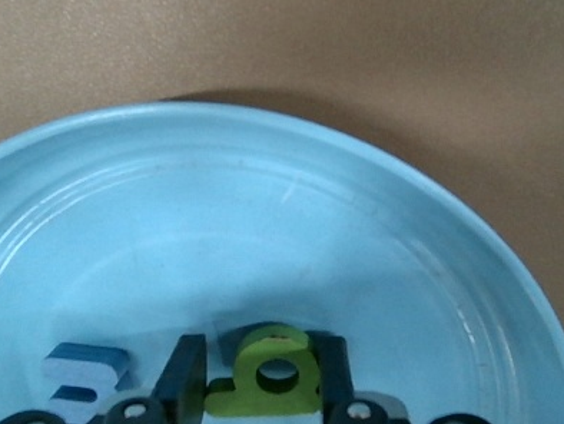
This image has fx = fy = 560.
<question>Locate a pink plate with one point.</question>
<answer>Pink plate not visible.</answer>
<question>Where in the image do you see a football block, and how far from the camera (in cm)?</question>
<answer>Football block not visible.</answer>
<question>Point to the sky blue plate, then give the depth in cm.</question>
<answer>(261, 228), 15.4 cm</answer>
